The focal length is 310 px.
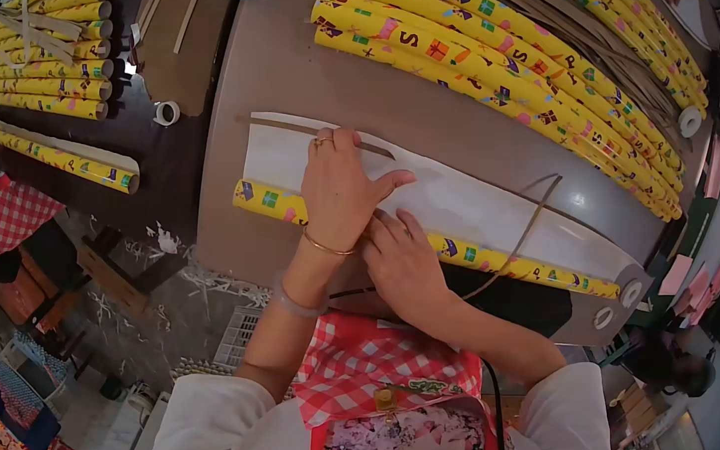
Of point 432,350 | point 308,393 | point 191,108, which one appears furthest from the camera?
point 432,350

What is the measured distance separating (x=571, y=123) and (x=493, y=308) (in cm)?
29.6

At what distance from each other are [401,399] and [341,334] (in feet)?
0.714

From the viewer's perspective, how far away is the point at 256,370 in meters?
0.305

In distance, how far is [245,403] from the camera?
0.246 meters

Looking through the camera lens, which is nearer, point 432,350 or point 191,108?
point 191,108

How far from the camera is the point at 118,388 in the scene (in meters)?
2.061

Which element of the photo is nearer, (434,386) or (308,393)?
(308,393)

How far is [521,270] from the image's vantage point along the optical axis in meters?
0.397

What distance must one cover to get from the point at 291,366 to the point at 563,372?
1.029ft

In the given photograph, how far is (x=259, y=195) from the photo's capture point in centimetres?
34.2

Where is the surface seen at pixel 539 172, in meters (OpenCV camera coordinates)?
(0.243, -0.066, 0.353)

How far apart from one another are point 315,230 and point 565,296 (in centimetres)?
42.2

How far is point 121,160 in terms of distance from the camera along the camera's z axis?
0.330 m

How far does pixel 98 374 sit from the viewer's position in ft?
6.154

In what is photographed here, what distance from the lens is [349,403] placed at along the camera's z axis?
0.774ft

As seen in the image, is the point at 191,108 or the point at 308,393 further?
the point at 191,108

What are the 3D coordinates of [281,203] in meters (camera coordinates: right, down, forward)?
(-0.091, -0.025, 0.348)

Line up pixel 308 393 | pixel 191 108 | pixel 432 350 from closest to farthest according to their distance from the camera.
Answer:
pixel 308 393 → pixel 191 108 → pixel 432 350

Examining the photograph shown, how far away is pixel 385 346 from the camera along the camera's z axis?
1.330 ft

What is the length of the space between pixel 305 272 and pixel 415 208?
166 mm

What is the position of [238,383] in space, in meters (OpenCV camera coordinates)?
(-0.122, 0.167, 0.267)

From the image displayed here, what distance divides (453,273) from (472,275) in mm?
36
